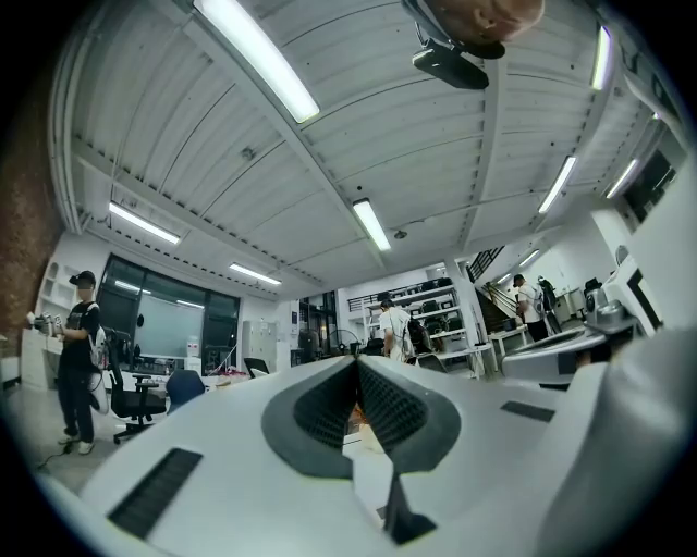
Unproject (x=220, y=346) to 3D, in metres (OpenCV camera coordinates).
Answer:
(-3.362, 1.785, 3.304)

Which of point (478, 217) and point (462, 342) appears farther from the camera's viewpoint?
point (462, 342)

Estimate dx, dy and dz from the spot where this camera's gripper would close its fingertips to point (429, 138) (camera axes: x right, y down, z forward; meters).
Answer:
(0.810, -1.535, 1.251)

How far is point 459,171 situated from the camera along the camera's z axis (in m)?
1.732

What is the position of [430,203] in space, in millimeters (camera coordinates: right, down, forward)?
(1195, -1121, 2285)

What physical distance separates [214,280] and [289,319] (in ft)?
8.451

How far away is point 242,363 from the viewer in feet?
11.126

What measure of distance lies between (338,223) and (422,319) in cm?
246.5

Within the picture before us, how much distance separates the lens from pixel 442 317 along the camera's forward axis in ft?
10.191

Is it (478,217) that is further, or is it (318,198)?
(478,217)

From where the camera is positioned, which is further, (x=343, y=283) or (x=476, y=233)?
(x=343, y=283)

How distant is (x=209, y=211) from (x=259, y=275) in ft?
4.907

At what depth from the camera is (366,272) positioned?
4.168 metres

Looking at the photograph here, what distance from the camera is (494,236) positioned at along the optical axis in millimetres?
3099

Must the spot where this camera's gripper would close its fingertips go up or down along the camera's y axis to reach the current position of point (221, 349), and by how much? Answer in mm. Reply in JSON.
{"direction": "down", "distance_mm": 1819}

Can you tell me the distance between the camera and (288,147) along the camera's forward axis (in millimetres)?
1340

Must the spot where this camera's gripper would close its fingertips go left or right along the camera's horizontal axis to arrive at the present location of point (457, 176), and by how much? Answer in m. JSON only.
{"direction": "right", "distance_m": 1.411}

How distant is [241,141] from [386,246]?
7.724 feet

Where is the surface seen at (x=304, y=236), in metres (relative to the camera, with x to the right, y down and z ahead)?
(-0.839, -0.682, 2.708)

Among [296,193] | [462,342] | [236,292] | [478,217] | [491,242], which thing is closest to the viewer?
[296,193]

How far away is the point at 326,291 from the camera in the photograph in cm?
453.1

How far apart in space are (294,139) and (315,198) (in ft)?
3.032

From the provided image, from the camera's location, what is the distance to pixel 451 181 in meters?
1.883

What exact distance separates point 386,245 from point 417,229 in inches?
31.21

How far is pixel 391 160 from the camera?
63.75 inches

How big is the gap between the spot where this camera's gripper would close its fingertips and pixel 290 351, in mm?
5325

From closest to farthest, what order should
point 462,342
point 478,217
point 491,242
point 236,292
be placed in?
point 478,217 → point 462,342 → point 491,242 → point 236,292
